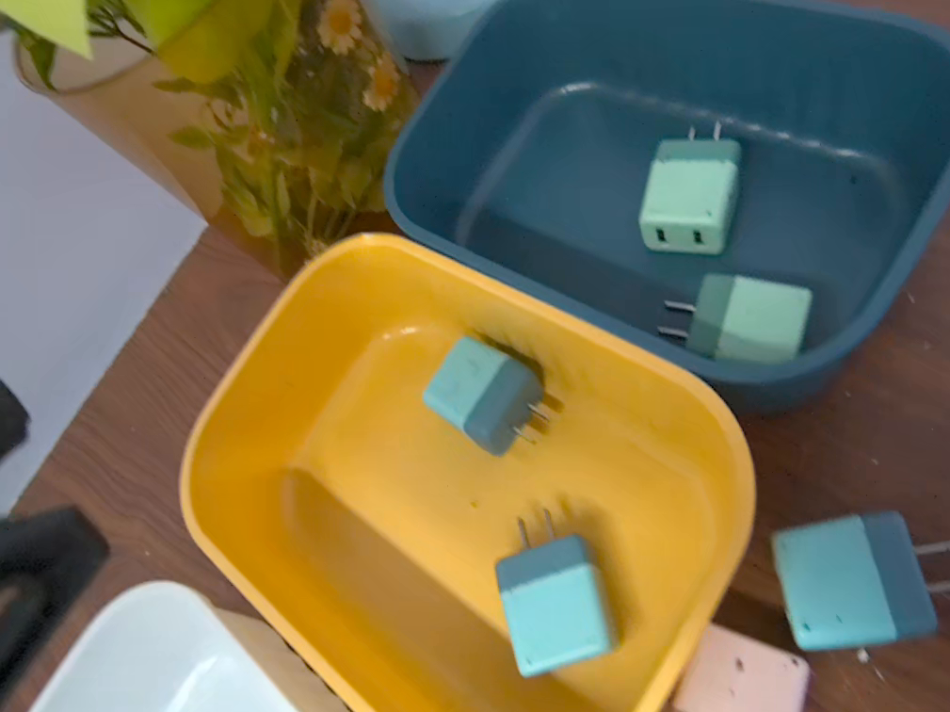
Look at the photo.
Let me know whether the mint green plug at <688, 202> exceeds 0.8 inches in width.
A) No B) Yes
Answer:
B
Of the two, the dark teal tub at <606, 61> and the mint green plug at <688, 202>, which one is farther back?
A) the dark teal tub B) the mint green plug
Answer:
A
